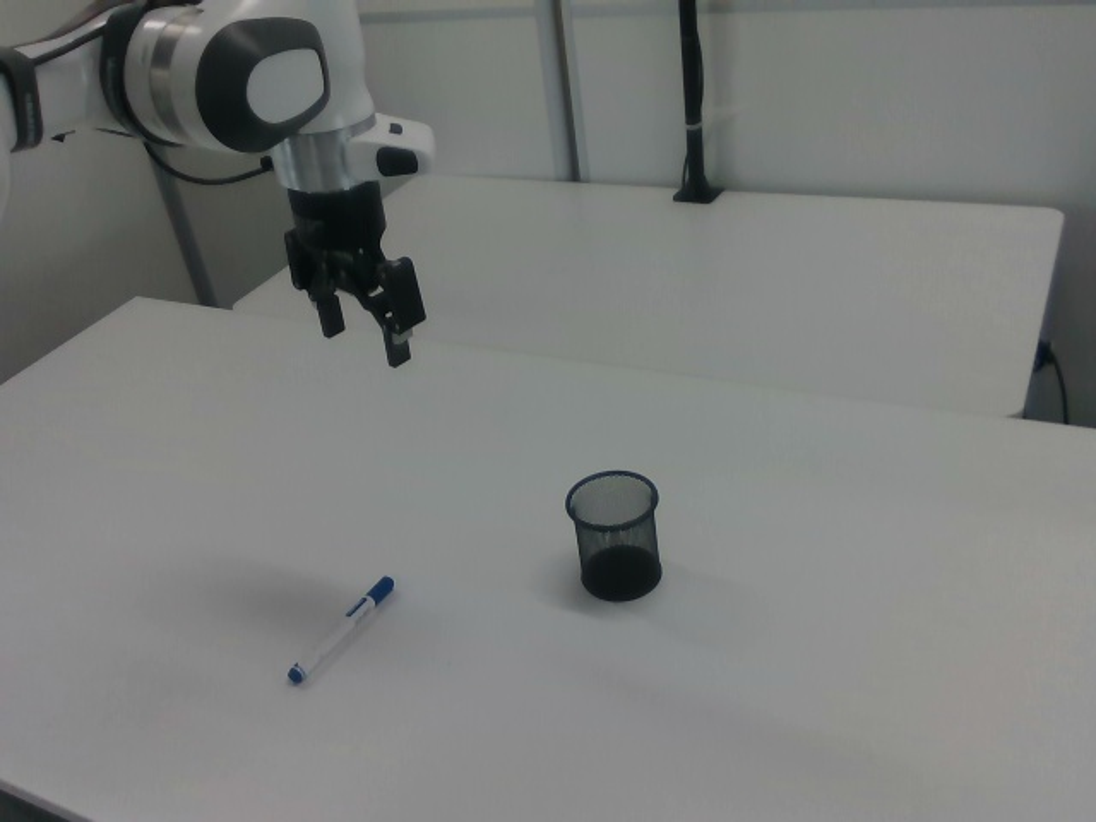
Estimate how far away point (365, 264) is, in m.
0.875
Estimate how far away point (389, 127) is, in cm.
83.9
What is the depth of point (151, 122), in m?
0.739
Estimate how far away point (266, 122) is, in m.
0.722
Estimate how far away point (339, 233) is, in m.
0.854
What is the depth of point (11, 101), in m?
0.683
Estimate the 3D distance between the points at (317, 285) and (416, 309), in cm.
10.6
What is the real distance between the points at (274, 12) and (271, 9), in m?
0.003
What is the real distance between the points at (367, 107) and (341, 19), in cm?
7.2
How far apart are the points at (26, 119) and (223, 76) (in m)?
0.136
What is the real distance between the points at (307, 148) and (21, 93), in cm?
20.0
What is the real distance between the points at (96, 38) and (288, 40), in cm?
13.9
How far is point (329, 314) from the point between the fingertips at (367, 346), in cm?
4.9
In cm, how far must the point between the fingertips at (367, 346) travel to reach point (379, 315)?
7.0
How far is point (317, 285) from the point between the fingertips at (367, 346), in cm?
7.2
